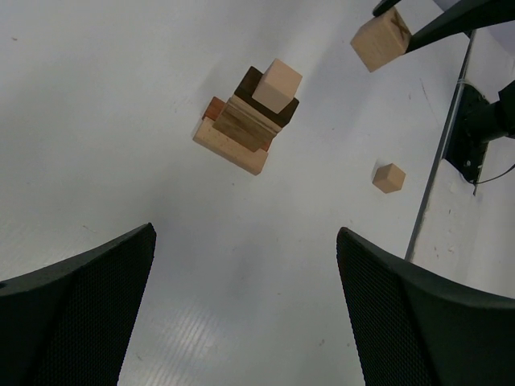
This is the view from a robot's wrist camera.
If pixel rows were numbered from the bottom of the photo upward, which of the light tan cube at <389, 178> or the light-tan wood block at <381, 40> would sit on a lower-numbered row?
the light tan cube
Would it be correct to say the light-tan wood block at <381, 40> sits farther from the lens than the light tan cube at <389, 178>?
no
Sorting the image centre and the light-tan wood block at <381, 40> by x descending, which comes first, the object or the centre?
the object
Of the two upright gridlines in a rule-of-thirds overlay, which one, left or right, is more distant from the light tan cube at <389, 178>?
left
